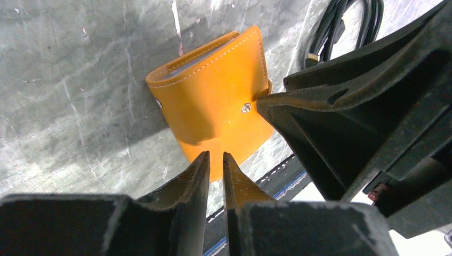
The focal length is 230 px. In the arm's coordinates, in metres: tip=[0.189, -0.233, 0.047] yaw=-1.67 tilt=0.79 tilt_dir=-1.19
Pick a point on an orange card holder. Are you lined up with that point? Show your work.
Orange card holder: at (208, 86)
Going straight down, the gripper lands at: (199, 144)
Error right in the image ≈ 0.005 m
Error up in the image ≈ 0.044 m
Image right, in the arm's axes = (cos(yaw), sin(yaw)) = (cos(-1.67), sin(-1.67)) = (-0.099, -0.995)
Image up, in the arm's axes = (-sin(yaw), cos(yaw)) = (0.995, -0.099)
Move = error right × image right + error up × image up = 0.005 × (-0.099, -0.995) + 0.044 × (0.995, -0.099) = (0.043, -0.009) m
Goal = tip + move = (0.189, -0.233) + (0.043, -0.009) = (0.232, -0.242) m
Length of the move = √(0.043² + (-0.009)²) = 0.044 m
Lined up (within 0.02 m)? 0.044 ≥ 0.02, so no
